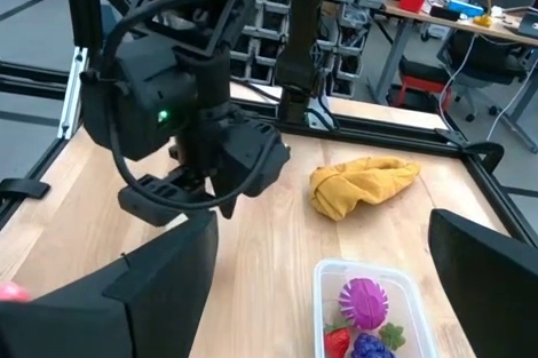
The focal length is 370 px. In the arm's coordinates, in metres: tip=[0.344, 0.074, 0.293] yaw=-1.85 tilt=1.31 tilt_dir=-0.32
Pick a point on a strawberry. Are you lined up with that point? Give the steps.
Strawberry: pixel (337, 341)
Where the gripper would land if it went straight down: below the image
Gap right in the image ≈ 0.088 m
Gap up in the image ≈ 0.121 m
Image right, in the arm's axes = (cos(yaw), sin(yaw)) = (cos(-1.85), sin(-1.85)) = (-0.276, -0.961)
Image up, in the arm's axes = (-sin(yaw), cos(yaw)) = (0.961, -0.276)
Move = gap right * image right + gap up * image up = 0.088 * (-0.276, -0.961) + 0.121 * (0.961, -0.276) = (0.092, -0.118) m
Goal = tip + move = (0.344, 0.074) + (0.092, -0.118) = (0.436, -0.044) m
Distance to move = sqrt(0.092^2 + (-0.118)^2) = 0.150 m
Lined up (within 0.02 m)? 0.150 >= 0.02, so no
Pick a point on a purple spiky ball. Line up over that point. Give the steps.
Purple spiky ball: pixel (362, 297)
Where the gripper would land if it went straight down: below the image
Gap right in the image ≈ 0.117 m
Gap up in the image ≈ 0.165 m
Image right, in the arm's axes = (cos(yaw), sin(yaw)) = (cos(-1.85), sin(-1.85)) = (-0.276, -0.961)
Image up, in the arm's axes = (-sin(yaw), cos(yaw)) = (0.961, -0.276)
Move = gap right * image right + gap up * image up = 0.117 * (-0.276, -0.961) + 0.165 * (0.961, -0.276) = (0.126, -0.158) m
Goal = tip + move = (0.344, 0.074) + (0.126, -0.158) = (0.470, -0.084) m
Distance to move = sqrt(0.126^2 + (-0.158)^2) = 0.202 m
Lined up to begin with (within 0.02 m)? 0.202 >= 0.02, so no
